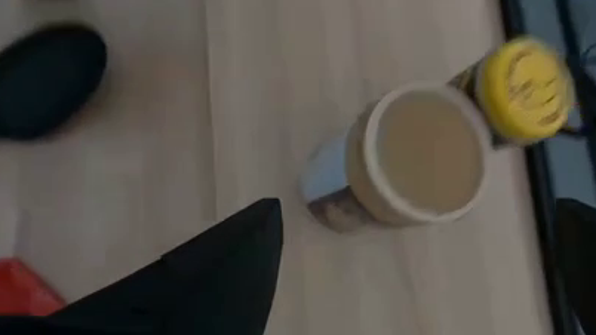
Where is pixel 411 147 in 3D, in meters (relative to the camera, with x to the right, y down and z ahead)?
(0.047, -0.008, 0.196)

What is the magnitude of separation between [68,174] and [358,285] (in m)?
0.249

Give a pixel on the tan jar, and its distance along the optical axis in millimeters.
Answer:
(411,156), 195 millimeters

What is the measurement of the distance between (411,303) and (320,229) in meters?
0.074

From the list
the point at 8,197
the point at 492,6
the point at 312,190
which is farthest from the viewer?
the point at 492,6

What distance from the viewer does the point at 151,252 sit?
410 millimetres

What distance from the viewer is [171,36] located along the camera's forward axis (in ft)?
1.453

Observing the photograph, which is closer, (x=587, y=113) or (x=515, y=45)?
(x=515, y=45)

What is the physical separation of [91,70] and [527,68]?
317 millimetres

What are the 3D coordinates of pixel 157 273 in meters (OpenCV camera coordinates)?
(-0.019, 0.015, 0.074)

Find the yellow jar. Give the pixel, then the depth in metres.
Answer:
[525,92], 0.215 metres

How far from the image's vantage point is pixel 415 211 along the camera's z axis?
7.40 inches

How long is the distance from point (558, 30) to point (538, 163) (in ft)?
4.301

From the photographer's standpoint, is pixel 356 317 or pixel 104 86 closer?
pixel 356 317

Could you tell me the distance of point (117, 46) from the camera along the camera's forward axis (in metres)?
0.430

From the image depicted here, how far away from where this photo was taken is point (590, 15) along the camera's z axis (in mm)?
1597

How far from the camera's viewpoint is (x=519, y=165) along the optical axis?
51.0cm

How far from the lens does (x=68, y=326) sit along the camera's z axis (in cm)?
4.7

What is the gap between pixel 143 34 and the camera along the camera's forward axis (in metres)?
0.437
